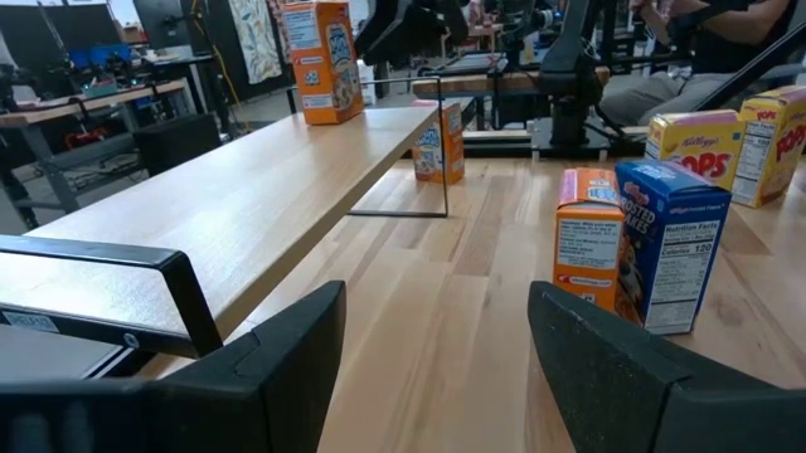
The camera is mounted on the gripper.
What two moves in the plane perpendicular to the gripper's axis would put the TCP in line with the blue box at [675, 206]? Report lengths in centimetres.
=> right: 16.6 centimetres and down: 2.1 centimetres
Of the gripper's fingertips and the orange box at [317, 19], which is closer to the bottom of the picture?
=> the gripper's fingertips
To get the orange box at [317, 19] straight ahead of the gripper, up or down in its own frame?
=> up
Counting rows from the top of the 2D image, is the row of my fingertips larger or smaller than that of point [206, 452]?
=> smaller
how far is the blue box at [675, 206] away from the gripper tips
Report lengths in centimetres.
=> 23.0 centimetres
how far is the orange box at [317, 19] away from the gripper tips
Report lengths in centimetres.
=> 36.9 centimetres
